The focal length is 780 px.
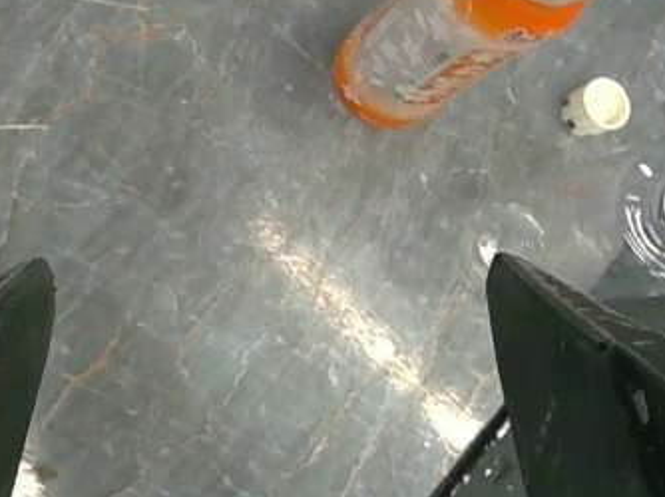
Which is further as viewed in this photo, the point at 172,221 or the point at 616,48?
the point at 616,48

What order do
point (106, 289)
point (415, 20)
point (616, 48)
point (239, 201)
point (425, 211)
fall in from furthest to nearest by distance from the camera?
point (616, 48) > point (425, 211) > point (239, 201) > point (106, 289) > point (415, 20)

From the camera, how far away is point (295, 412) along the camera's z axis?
1.408ft

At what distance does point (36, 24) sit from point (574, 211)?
0.341 m

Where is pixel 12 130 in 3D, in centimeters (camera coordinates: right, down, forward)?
(-16.9, -6.2, 39.7)

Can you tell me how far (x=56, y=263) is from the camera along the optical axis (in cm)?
39.7

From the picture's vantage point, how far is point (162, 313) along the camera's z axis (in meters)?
0.412

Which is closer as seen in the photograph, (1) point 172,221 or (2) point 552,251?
(1) point 172,221

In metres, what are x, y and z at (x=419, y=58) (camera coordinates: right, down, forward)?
(0.041, -0.090, 0.367)

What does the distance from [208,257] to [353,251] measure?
0.084m

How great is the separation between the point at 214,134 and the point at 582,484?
34.9cm

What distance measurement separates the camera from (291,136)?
446mm

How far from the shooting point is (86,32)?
41.5cm

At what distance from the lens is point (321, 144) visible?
0.452m

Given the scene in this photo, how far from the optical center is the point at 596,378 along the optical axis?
0.107 m

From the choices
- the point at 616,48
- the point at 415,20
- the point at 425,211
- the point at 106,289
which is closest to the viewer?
the point at 415,20

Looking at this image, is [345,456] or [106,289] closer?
[106,289]

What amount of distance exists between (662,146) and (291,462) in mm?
318

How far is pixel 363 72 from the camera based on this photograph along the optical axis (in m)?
0.414

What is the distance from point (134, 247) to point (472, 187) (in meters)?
0.205

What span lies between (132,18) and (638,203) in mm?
280

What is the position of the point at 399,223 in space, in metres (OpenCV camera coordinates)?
(0.038, -0.015, 0.461)

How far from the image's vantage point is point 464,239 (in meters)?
0.473
